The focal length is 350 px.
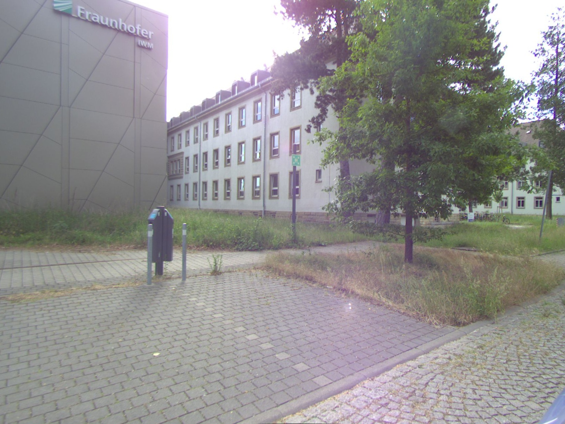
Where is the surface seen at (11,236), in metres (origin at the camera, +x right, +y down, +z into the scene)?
(-7.93, 0.70, 10.68)

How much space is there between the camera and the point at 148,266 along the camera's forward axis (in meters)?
8.31

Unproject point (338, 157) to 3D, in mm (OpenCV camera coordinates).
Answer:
(1533, -1432, 9550)

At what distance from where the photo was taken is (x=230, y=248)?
11.1 m

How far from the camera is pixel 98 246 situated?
10722 mm

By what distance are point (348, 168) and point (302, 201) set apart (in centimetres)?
483

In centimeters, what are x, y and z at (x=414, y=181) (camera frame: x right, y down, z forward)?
(299, -66, 780)

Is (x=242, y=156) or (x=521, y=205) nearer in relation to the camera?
(x=242, y=156)

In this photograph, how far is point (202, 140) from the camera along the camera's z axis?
42942 mm

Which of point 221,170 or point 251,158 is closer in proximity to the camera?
point 251,158

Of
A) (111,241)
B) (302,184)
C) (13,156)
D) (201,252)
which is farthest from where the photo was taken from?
(302,184)

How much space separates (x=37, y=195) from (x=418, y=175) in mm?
14247

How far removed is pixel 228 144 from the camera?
37.4 metres

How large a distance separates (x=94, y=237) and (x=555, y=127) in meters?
48.6

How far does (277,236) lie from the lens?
12.1 m

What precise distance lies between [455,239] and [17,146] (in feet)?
55.1

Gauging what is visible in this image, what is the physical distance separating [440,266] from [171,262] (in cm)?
649

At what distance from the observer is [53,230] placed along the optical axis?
432 inches

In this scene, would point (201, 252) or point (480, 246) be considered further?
point (480, 246)

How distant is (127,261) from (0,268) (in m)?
2.40

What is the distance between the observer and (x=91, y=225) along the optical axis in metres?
11.9

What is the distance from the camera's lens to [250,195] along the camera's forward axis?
33723mm

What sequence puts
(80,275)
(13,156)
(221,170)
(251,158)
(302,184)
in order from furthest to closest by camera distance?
(221,170), (251,158), (302,184), (13,156), (80,275)
